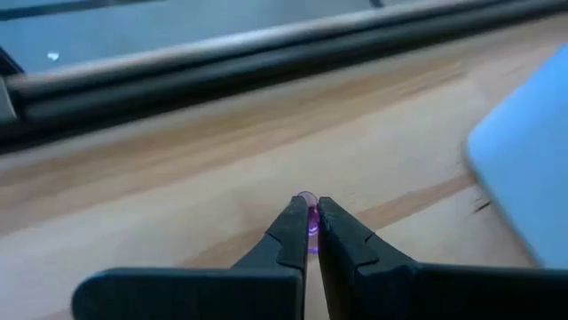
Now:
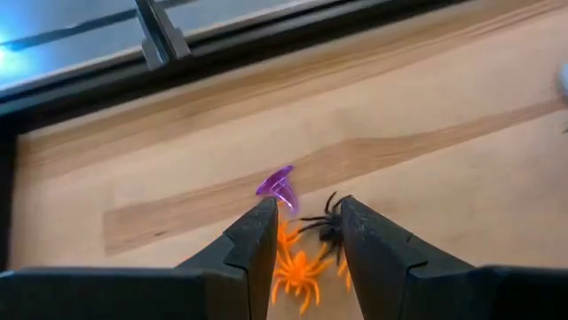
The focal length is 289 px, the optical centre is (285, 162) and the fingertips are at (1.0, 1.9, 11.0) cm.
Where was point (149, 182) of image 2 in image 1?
out of view
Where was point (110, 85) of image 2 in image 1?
out of view
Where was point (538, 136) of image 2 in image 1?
[449, 218]
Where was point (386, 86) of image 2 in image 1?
[293, 158]
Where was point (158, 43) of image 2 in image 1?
out of view
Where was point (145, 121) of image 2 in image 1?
out of view
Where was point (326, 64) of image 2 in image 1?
[219, 130]
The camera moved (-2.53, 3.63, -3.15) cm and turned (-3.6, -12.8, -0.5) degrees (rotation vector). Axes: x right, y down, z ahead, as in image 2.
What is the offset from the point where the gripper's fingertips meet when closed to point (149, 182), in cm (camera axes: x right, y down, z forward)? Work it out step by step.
Match in image 1: out of view, so can't triangulate
Depth by eye: about 16.3 cm
Right of the camera = (x - centre x) * depth / focal length = (149 - 285) * 16.3 / 289 = -7.7 cm
Down from the camera = (y - centre y) * depth / focal length = (182 - 162) * 16.3 / 289 = 1.1 cm
From the fingertips = (right, down, depth) - fingertips = (-7.7, 1.1, 16.3) - (1.0, 1.9, 11.0) = (-8.7, -0.8, 5.3) cm
Would the fingertips close on that exact spot? no
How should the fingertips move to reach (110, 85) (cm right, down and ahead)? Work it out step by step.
Match in image 1: out of view, so can't triangulate
Depth by eye: about 17.3 cm
Right of the camera: about -10.6 cm
Down from the camera: about -4.7 cm
From the fingertips = (right, down, depth) - fingertips = (-10.6, -4.7, 17.3) - (1.0, 1.9, 11.0) = (-11.6, -6.6, 6.3) cm
Would the fingertips close on that exact spot? no
